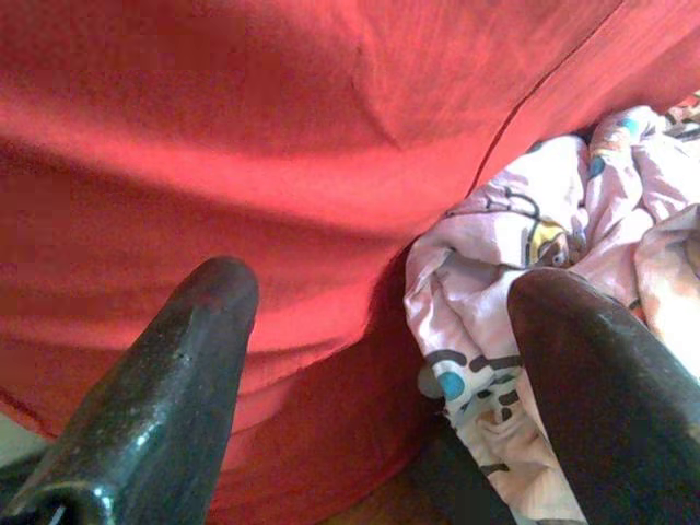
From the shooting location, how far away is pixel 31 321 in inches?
5.48

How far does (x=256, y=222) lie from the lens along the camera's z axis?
0.486ft

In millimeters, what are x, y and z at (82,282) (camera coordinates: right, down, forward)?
(-81, 6, 133)

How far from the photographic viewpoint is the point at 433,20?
0.413 ft

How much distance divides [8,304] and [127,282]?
0.105ft

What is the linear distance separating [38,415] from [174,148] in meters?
0.205

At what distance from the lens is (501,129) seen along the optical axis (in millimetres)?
236

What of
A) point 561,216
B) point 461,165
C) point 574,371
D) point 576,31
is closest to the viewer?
point 574,371

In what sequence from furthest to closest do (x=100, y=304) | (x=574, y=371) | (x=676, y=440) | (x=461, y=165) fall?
(x=461, y=165)
(x=100, y=304)
(x=574, y=371)
(x=676, y=440)

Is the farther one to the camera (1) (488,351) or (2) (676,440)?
(1) (488,351)

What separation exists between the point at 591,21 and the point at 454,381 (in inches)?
10.68

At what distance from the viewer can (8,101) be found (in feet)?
0.268

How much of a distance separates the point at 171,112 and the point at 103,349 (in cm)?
10.7

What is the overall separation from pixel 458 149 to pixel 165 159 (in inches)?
5.89

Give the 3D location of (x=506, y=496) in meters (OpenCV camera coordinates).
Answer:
(0.135, 0.201, 0.375)

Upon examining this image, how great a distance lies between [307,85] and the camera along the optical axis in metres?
0.115

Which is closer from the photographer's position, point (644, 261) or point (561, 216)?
point (644, 261)

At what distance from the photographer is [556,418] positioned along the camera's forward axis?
8.3 centimetres

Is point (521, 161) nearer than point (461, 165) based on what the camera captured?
No

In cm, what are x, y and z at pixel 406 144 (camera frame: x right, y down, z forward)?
(2.3, -4.8, 17.8)

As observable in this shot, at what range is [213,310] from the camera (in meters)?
0.075

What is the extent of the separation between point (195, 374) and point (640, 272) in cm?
35.4

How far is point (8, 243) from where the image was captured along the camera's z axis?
10.9 cm
